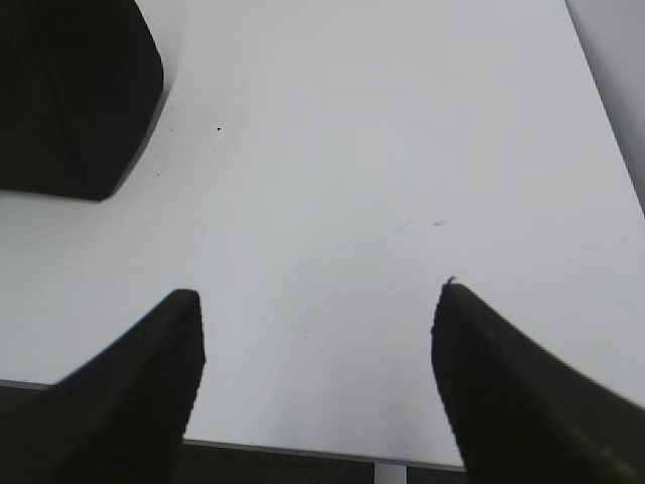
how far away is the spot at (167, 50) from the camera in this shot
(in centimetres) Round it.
Looks like 54cm.
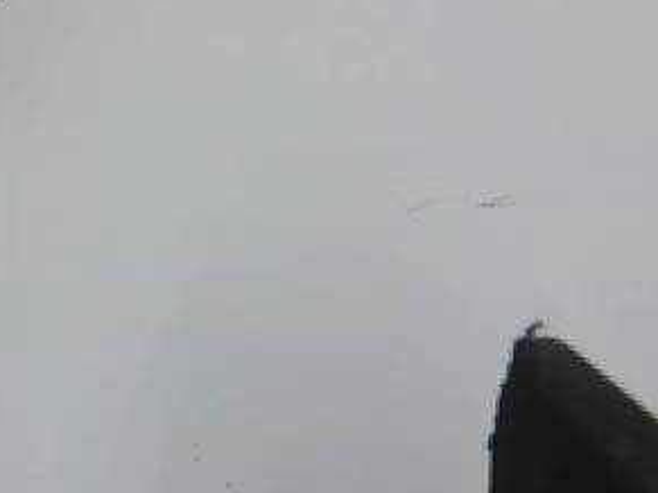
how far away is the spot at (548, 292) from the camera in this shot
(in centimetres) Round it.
Looks like 41cm.
